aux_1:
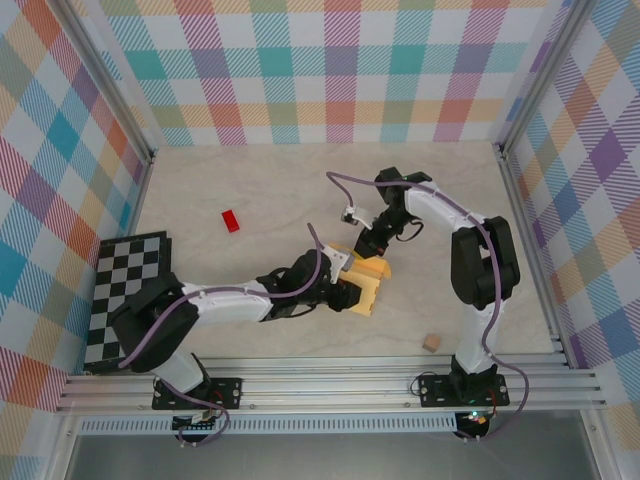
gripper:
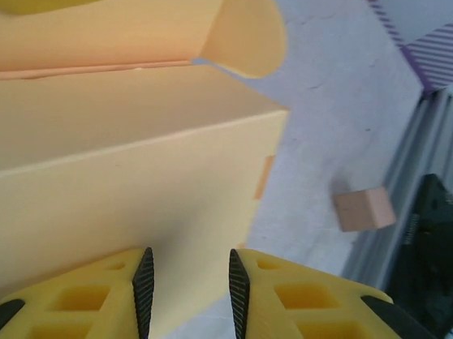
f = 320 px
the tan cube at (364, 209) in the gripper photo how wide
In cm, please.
I'd say 2.9 cm.

